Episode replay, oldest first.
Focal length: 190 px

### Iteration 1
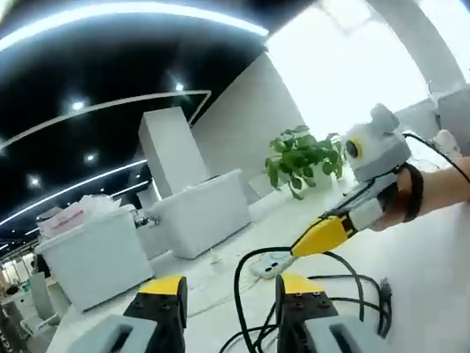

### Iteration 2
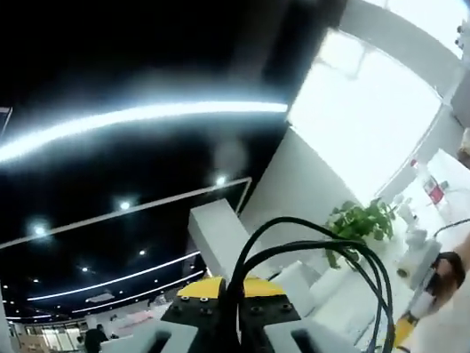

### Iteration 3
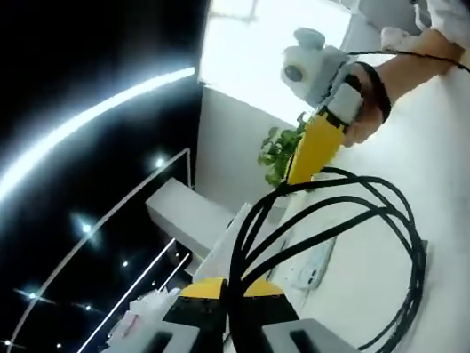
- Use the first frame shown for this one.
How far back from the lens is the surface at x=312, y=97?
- 230 cm.
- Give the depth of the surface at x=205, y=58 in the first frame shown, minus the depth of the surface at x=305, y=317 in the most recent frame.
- 227 cm.
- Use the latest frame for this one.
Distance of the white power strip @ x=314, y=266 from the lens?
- 33 cm.
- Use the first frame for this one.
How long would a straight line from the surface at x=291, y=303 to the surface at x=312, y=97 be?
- 273 cm.
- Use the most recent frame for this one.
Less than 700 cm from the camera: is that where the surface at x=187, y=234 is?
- Yes.
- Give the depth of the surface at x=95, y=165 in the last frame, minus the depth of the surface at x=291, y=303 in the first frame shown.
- 192 cm.
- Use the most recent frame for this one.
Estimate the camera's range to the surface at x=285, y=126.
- 260 cm.
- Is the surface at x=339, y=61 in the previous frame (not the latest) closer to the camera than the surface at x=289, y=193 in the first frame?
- No.
